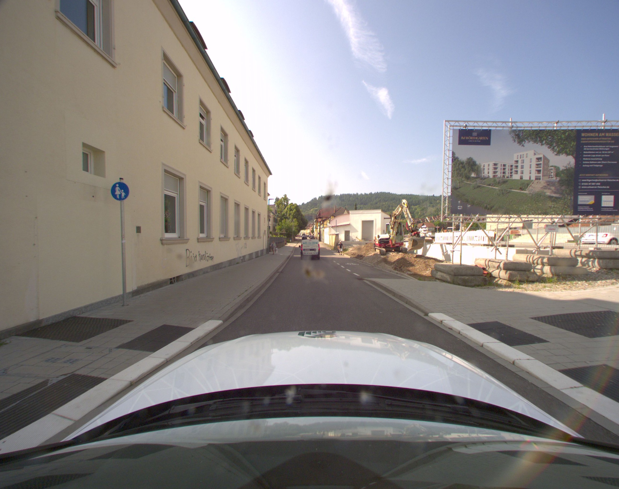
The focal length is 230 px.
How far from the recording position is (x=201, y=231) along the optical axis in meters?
10.5

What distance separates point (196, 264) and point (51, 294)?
17.8ft

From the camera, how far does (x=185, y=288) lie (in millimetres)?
7042

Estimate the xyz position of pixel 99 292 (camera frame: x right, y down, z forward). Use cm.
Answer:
(-463, 106, 502)

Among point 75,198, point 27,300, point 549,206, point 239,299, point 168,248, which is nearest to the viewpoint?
point 27,300

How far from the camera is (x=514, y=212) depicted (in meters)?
8.34

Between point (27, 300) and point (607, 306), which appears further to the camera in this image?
point (607, 306)

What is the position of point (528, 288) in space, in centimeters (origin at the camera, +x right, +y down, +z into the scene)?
(652, 135, 704)

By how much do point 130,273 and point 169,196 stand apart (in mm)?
3722

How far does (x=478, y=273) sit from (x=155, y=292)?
1022 centimetres

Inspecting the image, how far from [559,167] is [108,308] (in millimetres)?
14259

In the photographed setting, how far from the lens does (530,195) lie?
830cm

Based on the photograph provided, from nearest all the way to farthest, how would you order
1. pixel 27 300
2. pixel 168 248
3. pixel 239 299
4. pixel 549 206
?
pixel 27 300
pixel 239 299
pixel 168 248
pixel 549 206

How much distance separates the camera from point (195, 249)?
9385 mm

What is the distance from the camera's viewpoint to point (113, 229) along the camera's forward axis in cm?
529

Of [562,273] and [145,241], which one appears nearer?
[145,241]

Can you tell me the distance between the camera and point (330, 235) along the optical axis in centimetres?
4586

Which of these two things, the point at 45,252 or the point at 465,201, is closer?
the point at 45,252

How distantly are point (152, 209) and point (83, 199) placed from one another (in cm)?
208

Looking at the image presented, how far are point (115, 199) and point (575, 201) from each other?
1407 cm

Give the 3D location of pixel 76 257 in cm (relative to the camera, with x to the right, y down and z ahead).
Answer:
(-460, 27, 448)

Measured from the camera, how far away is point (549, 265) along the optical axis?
7.95 m

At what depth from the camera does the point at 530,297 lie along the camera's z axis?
5.48 meters
